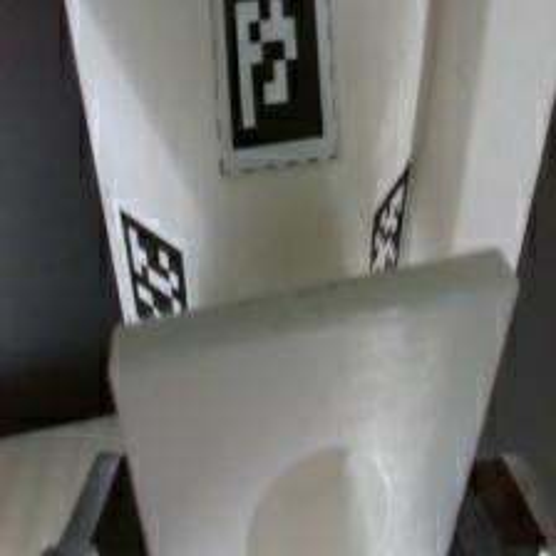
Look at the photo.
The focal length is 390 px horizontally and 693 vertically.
The segment joining the surface at (88, 336) and the surface at (55, 440) has a length of 2.8 cm.
Of the pair the surface at (78, 443) and the surface at (470, 246), the one farther out is the surface at (78, 443).
From the lens, the surface at (55, 440) is about 13.2 cm away.
The camera's distance to the surface at (88, 336) comes out to 12.2 cm.
A straight line from the surface at (48, 80) to the surface at (78, 443) would be 7.0 cm long.
From where the picture was taken, the surface at (48, 80) is about 9.7 cm away.
The surface at (88, 371) and the surface at (470, 246) are 11.4 cm apart.
From the look of it, the surface at (98, 348) is 12.4 cm from the camera.
